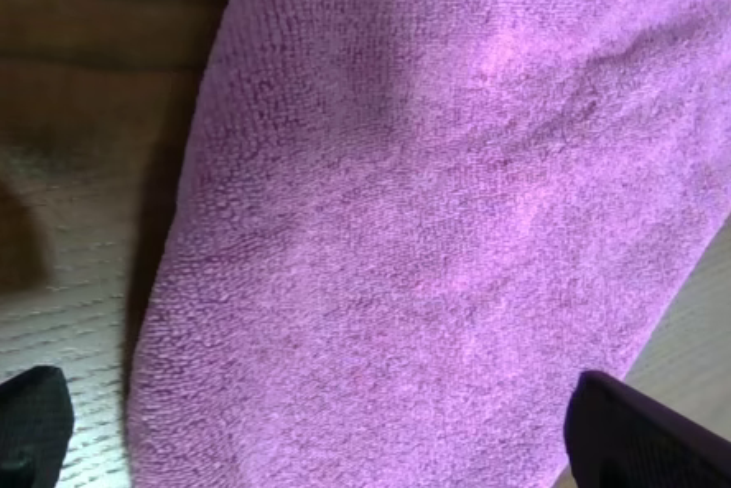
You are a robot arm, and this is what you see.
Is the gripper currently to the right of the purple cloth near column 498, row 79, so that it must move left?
Nope

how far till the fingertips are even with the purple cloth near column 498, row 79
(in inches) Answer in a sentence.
Counting only the direction the gripper points, the purple cloth near column 498, row 79 is ahead of the jaw tips by 3.3 inches.

